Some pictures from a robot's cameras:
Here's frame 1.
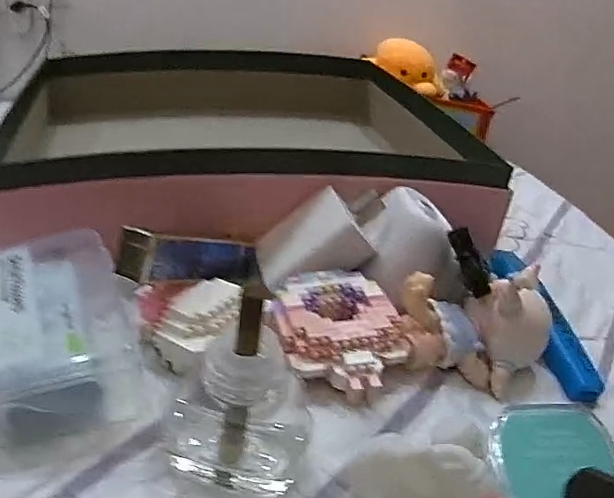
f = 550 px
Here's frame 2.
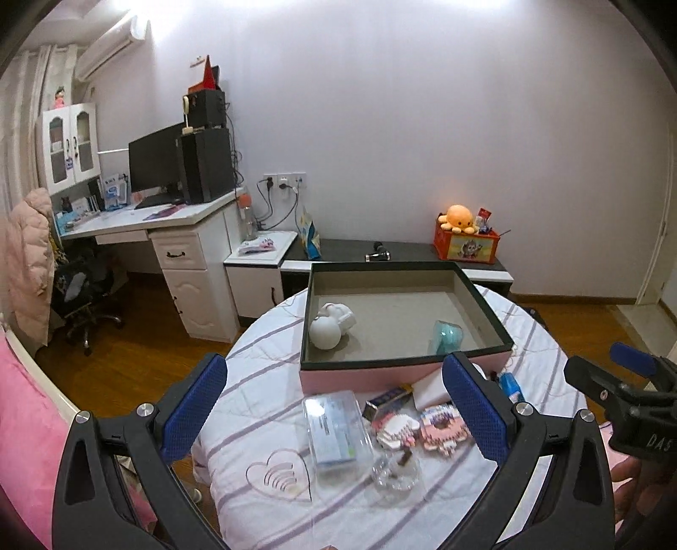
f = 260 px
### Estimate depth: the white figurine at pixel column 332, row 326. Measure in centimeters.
34.8

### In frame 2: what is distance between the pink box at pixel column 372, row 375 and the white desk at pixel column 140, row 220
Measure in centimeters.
131.3

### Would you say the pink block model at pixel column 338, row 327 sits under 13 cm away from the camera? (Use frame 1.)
No.

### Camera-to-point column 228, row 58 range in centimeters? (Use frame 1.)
44.9

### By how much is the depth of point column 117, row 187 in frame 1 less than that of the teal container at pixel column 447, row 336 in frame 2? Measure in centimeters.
6.9

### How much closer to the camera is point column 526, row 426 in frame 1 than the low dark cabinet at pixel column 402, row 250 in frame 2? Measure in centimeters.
119.6

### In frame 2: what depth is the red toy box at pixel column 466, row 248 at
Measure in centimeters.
120.5

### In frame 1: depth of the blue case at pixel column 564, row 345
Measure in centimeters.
24.2

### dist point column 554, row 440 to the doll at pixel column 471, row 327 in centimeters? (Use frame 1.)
7.1

